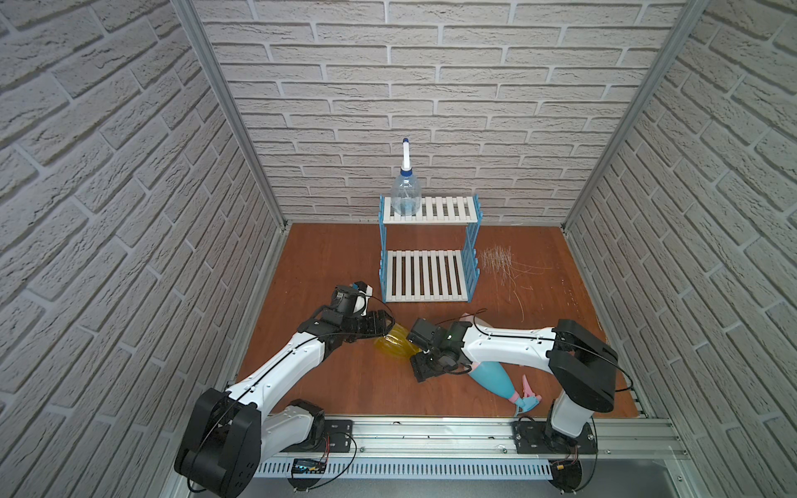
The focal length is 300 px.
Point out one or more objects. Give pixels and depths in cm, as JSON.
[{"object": "clear spray bottle blue cap", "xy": [406, 194], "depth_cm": 88.8}, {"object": "pile of thin dry straws", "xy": [499, 258], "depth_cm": 112.3}, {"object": "green circuit board", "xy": [300, 466], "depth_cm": 73.5}, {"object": "black round connector box", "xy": [566, 475], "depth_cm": 71.7}]
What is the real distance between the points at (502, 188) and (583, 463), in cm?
86.3
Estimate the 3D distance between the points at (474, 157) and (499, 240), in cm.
34.3
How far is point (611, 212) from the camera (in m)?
1.012
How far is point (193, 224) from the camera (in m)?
0.757
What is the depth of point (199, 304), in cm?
78.8
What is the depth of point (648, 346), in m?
0.850
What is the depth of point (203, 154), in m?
0.793
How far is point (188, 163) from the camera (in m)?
0.739
